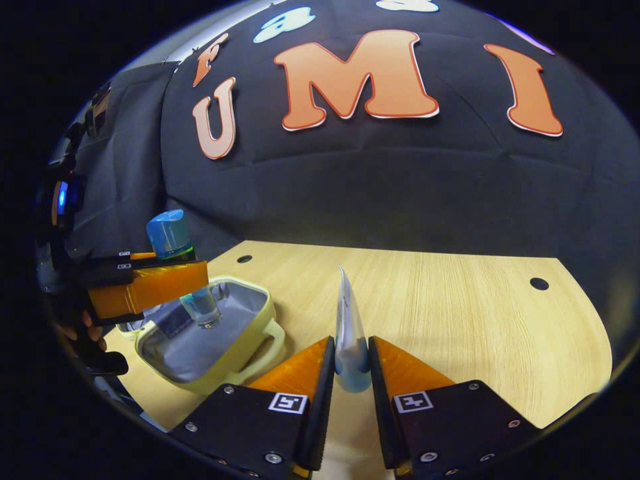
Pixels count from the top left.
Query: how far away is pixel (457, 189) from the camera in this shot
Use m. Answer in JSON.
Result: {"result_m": 0.376}
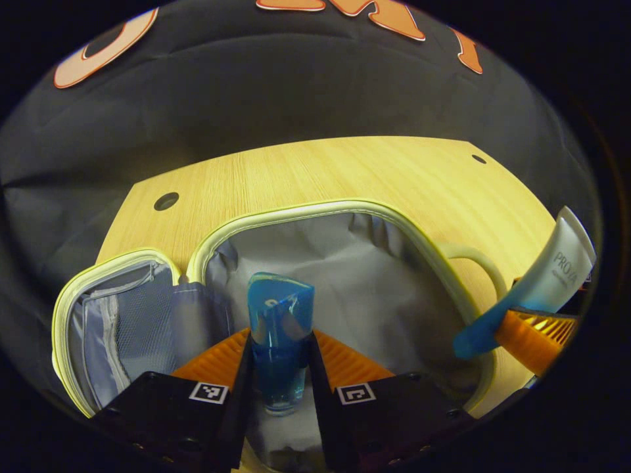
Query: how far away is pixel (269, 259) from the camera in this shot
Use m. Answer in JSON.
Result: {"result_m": 0.225}
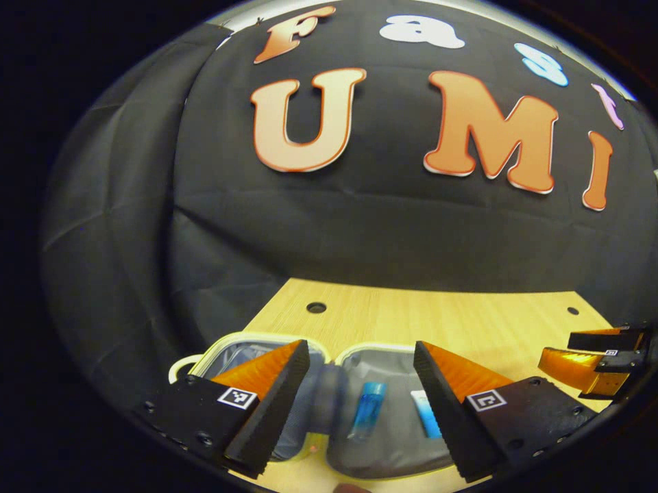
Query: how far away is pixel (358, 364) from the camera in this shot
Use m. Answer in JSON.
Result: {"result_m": 0.344}
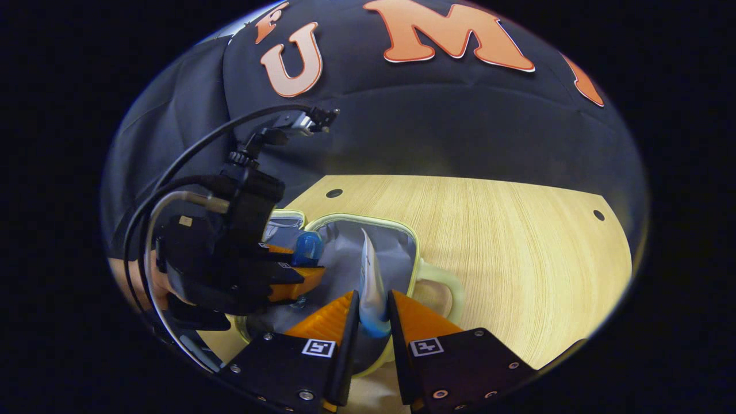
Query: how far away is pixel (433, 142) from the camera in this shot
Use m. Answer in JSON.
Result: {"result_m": 0.425}
